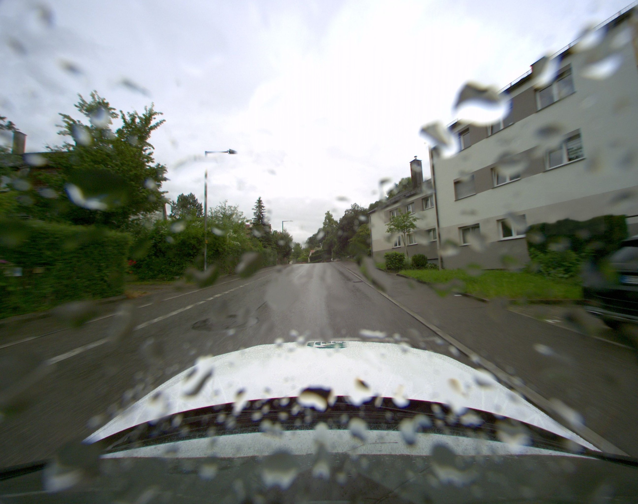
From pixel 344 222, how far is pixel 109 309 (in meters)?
34.3

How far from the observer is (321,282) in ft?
40.1

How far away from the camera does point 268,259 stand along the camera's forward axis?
30255 millimetres

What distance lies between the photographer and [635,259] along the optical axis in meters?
3.19

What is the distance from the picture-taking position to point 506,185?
1181cm

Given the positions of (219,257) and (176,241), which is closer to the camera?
(176,241)

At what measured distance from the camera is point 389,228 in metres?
20.4

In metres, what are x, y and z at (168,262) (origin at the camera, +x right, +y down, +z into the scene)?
(-9.01, 0.71, 13.91)

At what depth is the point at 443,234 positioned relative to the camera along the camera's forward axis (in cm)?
1508

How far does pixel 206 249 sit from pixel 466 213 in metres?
15.5

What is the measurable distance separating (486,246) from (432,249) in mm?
7037

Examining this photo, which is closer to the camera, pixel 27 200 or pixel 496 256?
pixel 496 256

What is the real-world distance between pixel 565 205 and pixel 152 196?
70.0 feet

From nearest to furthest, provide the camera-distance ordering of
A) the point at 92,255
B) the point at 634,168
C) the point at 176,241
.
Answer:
the point at 92,255 < the point at 634,168 < the point at 176,241

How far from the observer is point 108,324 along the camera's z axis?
548 centimetres

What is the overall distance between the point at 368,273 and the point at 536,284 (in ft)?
31.9

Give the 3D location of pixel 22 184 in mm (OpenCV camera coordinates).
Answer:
(-14574, -3140, 11561)

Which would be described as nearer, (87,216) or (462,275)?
(462,275)

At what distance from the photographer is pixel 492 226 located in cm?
1243

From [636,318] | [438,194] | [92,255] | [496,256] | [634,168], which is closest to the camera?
[636,318]

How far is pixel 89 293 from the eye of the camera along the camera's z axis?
7172mm

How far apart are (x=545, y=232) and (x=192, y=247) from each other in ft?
55.8

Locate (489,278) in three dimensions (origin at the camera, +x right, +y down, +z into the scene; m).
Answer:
(5.65, 0.94, 8.14)
